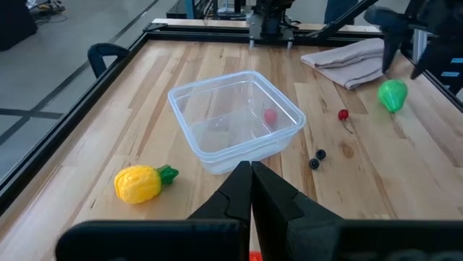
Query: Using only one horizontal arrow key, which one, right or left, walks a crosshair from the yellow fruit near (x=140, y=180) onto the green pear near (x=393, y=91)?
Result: Right
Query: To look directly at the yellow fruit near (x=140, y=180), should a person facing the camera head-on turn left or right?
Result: Right
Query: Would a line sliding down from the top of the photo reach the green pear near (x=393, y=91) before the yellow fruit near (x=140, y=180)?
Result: Yes
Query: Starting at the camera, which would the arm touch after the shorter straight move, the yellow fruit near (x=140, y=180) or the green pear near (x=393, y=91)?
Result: The yellow fruit
